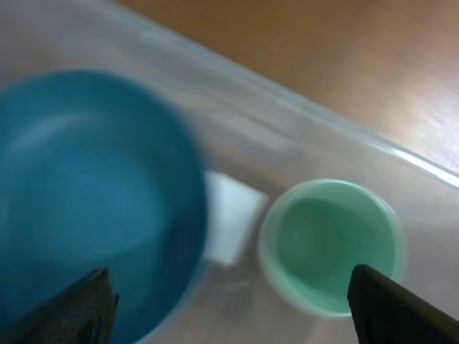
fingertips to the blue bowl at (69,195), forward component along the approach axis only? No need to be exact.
15 centimetres
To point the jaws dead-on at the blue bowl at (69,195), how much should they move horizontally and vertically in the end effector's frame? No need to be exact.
14 centimetres left, then 6 centimetres down
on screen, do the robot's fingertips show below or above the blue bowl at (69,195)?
below
